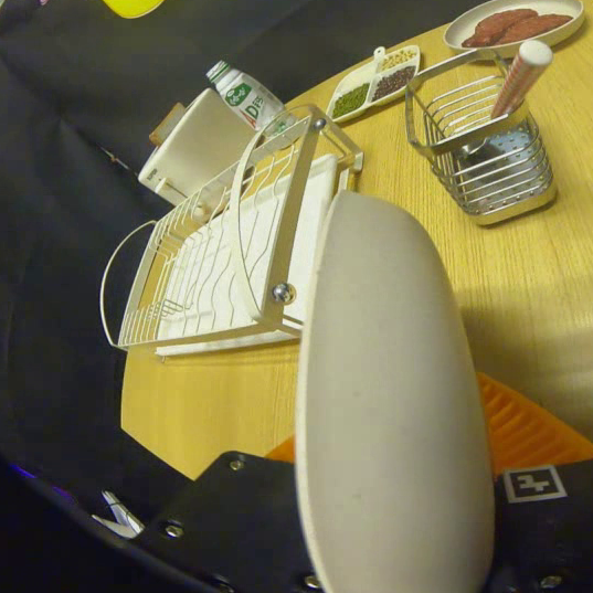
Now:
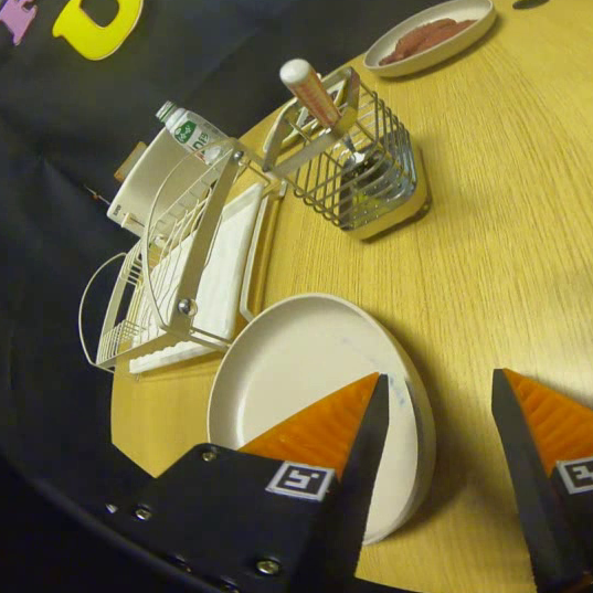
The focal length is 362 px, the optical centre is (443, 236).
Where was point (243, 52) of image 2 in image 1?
[297, 18]
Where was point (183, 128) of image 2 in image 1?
[237, 90]
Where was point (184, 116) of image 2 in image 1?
[239, 78]
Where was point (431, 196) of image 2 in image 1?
[557, 187]
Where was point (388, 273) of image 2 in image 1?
[517, 259]
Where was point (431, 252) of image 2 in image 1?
[565, 242]
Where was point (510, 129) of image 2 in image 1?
out of view
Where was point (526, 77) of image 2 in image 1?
out of view
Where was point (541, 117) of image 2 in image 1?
out of view
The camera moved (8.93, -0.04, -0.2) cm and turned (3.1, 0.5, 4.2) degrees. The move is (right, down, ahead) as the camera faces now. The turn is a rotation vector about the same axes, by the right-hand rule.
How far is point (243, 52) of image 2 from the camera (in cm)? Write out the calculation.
In image 1: (297, 18)
Lens distortion: too large to triangulate
Depth by eye ≈ 58.7 cm
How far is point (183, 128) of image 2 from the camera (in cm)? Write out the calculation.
In image 1: (237, 90)
Lens distortion: too large to triangulate
Depth by eye ≈ 44.4 cm
